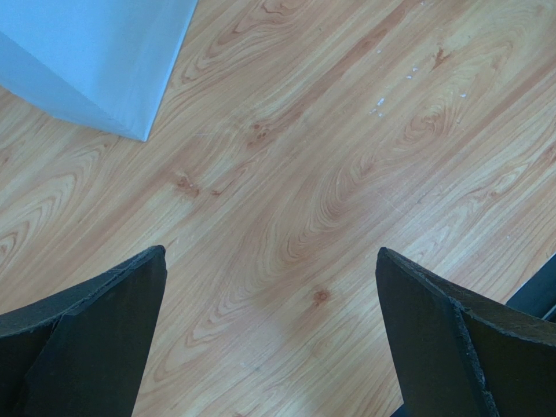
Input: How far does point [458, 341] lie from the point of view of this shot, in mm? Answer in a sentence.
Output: Relative to the camera, point [458, 341] sits at a depth of 84 millimeters.
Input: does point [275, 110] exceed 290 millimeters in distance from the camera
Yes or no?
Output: yes
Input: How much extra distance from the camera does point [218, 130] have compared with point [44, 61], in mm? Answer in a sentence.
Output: The depth of point [218, 130] minus the depth of point [44, 61] comes out to 147 millimeters.
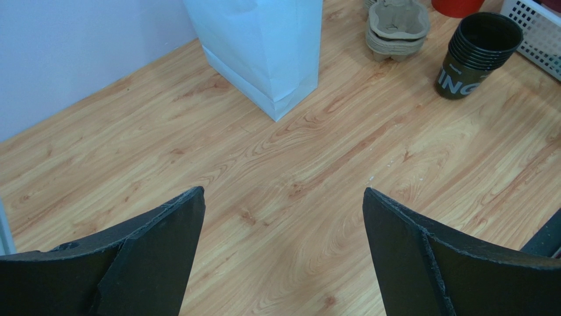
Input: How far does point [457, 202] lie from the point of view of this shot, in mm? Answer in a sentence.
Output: Relative to the camera, point [457, 202] sits at a depth of 440 millimeters.
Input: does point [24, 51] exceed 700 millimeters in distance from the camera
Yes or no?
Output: no
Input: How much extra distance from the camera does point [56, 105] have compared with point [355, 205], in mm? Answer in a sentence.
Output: The depth of point [56, 105] minus the depth of point [355, 205] comes out to 112 millimeters.
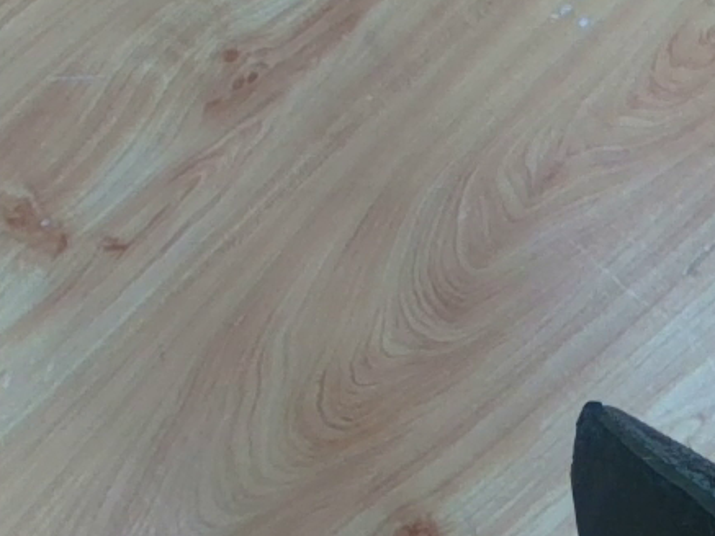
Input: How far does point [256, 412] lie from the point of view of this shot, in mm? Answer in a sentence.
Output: Relative to the camera, point [256, 412] sits at a depth of 354 millimeters.
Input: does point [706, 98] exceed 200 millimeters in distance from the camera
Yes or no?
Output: yes
